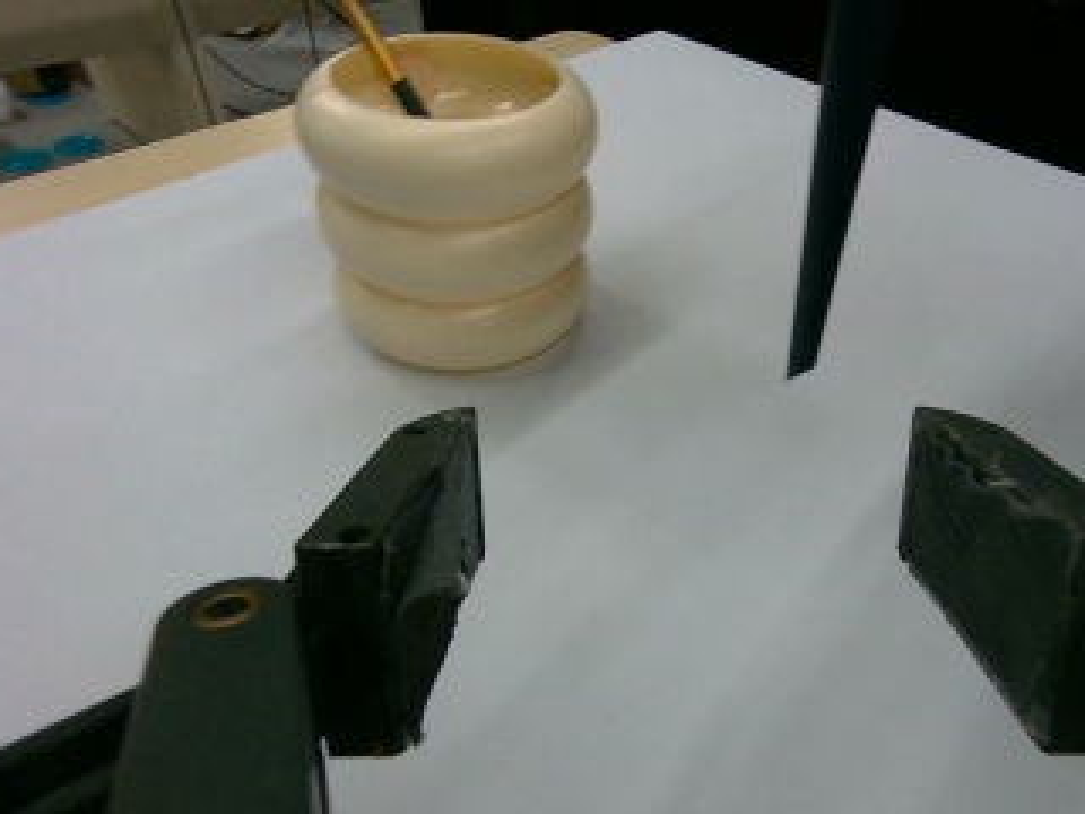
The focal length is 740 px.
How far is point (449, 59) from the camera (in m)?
0.28
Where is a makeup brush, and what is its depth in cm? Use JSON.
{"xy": [371, 42], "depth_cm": 26.0}
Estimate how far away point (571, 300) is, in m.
0.29
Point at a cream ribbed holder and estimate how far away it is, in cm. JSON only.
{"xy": [456, 195], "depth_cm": 23.0}
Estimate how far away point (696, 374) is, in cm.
30.3
